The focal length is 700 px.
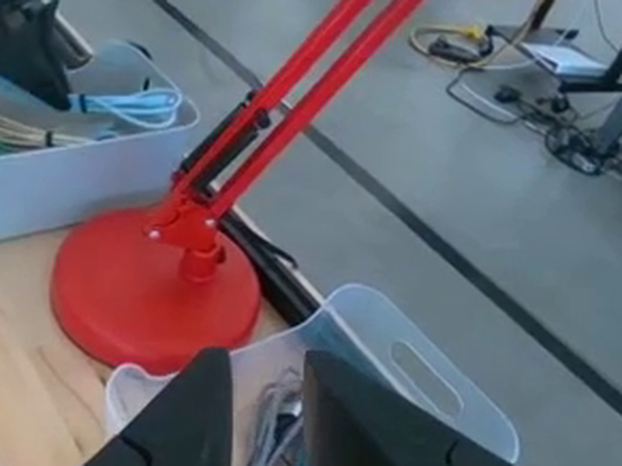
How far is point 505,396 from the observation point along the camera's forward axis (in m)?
1.943

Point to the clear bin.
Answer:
(443, 381)

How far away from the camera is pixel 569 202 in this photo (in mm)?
2883

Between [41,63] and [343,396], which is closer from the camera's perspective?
[343,396]

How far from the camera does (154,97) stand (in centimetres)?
55.2

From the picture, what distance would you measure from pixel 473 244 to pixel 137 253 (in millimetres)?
2065

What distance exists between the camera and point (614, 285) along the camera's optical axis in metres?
2.520

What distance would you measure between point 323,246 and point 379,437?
2.100 metres

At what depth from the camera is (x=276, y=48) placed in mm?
3217

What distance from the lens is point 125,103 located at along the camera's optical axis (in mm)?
537

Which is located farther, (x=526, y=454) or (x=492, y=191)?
(x=492, y=191)

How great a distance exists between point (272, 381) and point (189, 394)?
37.1cm

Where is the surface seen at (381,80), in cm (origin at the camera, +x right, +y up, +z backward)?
(29.4, 66.9, -319.2)

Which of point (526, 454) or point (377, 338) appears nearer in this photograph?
point (377, 338)

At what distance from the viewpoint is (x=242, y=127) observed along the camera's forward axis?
41.8 centimetres

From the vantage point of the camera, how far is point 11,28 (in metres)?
0.426

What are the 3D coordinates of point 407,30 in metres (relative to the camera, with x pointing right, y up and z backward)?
(0.475, 1.038, -3.767)

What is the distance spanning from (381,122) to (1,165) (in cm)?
254.0
